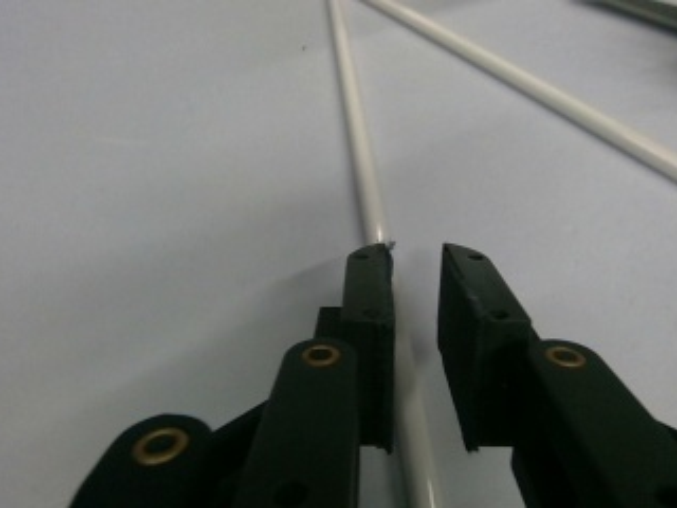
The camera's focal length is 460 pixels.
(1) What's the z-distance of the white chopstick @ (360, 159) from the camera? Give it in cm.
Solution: Measured from the camera, the white chopstick @ (360, 159) is 13.9 centimetres away.
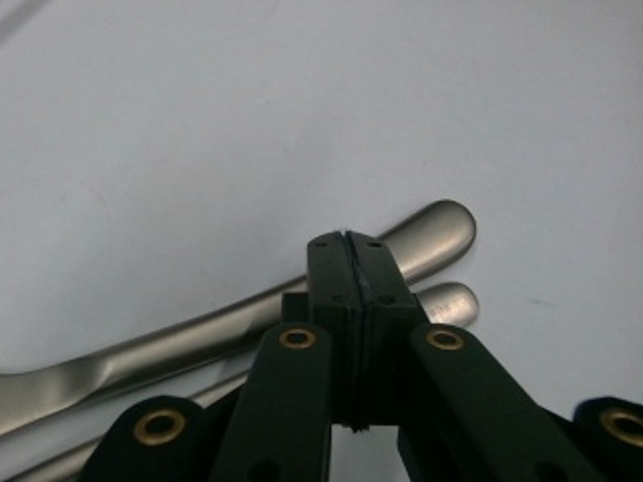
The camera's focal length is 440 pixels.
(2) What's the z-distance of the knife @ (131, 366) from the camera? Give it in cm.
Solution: Measured from the camera, the knife @ (131, 366) is 10.5 centimetres away.
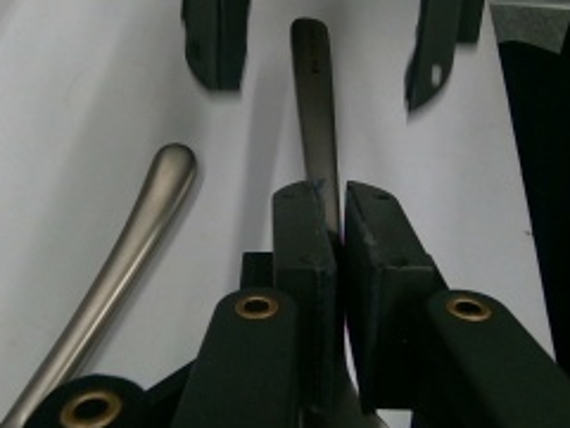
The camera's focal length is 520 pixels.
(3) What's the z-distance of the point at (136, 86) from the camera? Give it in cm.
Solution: Measured from the camera, the point at (136, 86) is 22.2 centimetres away.
